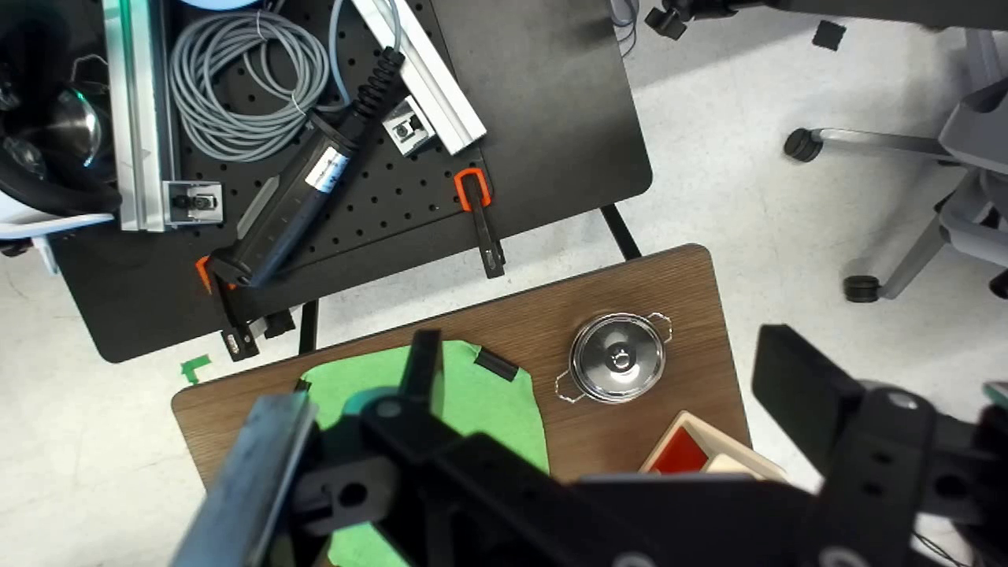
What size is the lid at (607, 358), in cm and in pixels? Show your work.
Real span ≈ 10.2 cm
Edges: (571, 358), (665, 358)
Span in the image = 665 − 571 = 94 px
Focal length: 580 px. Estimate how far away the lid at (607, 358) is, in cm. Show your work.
Depth = focal length × real span ÷ span in the image = 580 × 10.2 ÷ 94 = 62.9 cm
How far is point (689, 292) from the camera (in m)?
0.636
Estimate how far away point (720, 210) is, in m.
1.292
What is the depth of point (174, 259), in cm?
58.7
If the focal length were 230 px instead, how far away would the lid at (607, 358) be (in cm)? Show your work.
Depth = focal length × real span ÷ span in the image = 230 × 10.2 ÷ 94 = 25.0 cm
